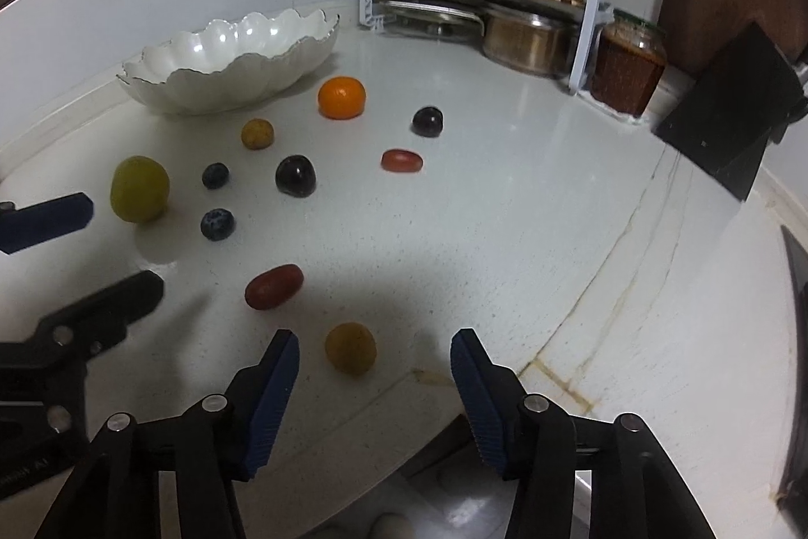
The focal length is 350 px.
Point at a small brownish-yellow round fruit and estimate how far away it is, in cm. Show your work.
Location: (349, 344)
Endpoints: (332, 363), (371, 333)
Size in pixels = sqrt((371 - 332)^2 + (363 - 333)^2) = 49 px
Real size ≈ 2.2 cm
Depth = focal length * real size / size in pixels = 350 * 2.2 / 49 = 15.7 cm
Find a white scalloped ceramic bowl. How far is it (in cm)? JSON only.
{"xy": [246, 58], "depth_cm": 25.8}
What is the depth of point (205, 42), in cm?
41.7
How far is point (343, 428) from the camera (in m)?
0.13
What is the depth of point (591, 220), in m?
0.22
